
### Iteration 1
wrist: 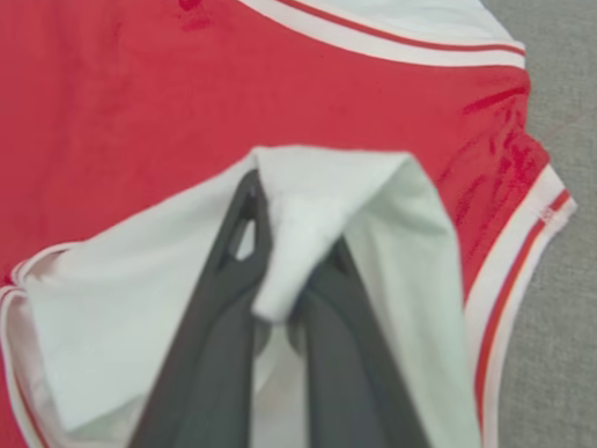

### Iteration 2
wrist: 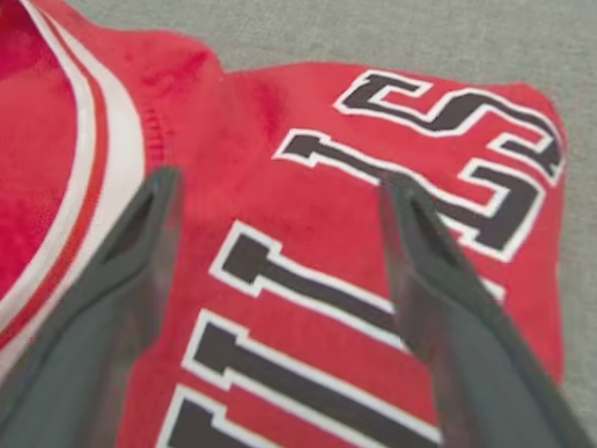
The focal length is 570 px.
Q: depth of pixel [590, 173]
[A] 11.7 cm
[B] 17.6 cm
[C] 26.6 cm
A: [B] 17.6 cm
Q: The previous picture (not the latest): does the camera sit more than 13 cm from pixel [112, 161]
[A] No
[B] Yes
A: [B] Yes
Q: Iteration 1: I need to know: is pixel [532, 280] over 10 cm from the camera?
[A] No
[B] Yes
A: [B] Yes
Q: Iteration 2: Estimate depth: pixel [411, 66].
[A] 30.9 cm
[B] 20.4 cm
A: [B] 20.4 cm
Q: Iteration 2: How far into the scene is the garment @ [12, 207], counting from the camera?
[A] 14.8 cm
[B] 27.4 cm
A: [A] 14.8 cm
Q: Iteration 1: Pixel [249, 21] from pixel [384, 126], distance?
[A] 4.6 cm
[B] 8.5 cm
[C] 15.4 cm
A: [B] 8.5 cm
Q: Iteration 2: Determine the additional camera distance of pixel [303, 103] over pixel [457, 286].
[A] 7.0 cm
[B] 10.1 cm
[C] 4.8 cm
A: [A] 7.0 cm
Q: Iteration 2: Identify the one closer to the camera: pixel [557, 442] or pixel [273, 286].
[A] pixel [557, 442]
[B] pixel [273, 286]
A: [A] pixel [557, 442]
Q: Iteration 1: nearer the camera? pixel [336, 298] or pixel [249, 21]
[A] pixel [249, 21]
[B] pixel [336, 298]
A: [B] pixel [336, 298]
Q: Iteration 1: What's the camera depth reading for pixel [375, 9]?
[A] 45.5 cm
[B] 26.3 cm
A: [B] 26.3 cm
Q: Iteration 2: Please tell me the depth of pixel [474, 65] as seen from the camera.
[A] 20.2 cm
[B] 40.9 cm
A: [A] 20.2 cm
